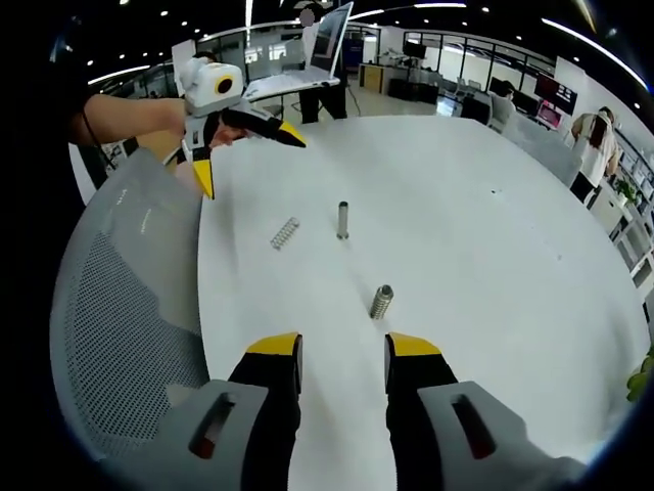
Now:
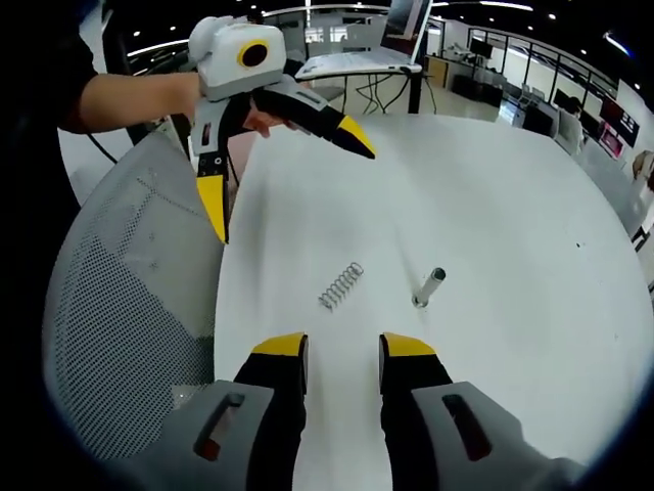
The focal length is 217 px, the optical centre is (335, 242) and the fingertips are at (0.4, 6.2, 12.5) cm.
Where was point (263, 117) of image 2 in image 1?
[227, 131]
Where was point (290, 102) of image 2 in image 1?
[247, 117]
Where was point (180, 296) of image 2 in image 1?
[166, 296]
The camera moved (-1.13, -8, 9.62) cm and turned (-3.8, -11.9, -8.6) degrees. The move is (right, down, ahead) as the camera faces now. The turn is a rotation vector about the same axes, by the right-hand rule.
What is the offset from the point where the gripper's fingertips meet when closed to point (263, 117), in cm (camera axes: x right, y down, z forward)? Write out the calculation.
Same point in image 1: (227, 131)
Lens distortion: too large to triangulate
Depth ≈ 18.4 cm
Right of the camera ≈ -7.3 cm
Down from the camera ≈ -12.6 cm
From the fingertips = (right, down, depth) - fingertips = (-7.3, -12.6, 18.4) - (0.4, 6.2, 12.5) = (-7.7, -18.8, 5.9) cm
Between the fingers? no
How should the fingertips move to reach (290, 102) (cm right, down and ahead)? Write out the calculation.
Same point in image 1: (247, 117)
Lens distortion: too large to triangulate
Depth ≈ 15.5 cm
Right of the camera ≈ -3.9 cm
Down from the camera ≈ -11.9 cm
From the fingertips = (right, down, depth) - fingertips = (-3.9, -11.9, 15.5) - (0.4, 6.2, 12.5) = (-4.3, -18.1, 3.0) cm
Between the fingers? no
